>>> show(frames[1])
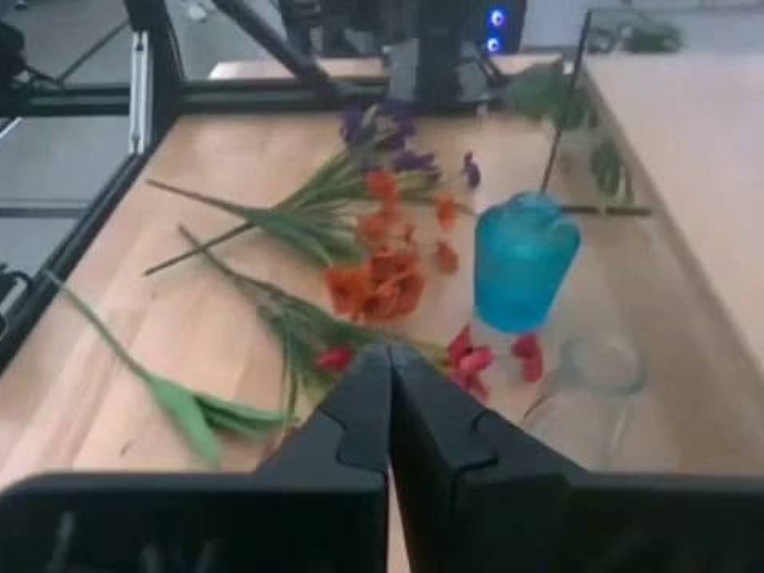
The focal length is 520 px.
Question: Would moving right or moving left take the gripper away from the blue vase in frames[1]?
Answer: left

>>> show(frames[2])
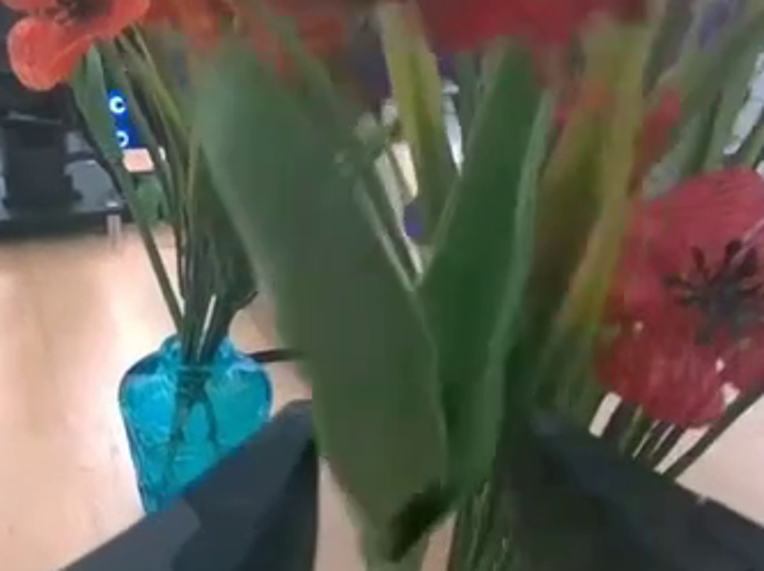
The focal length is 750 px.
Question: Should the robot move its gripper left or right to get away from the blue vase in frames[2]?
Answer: right

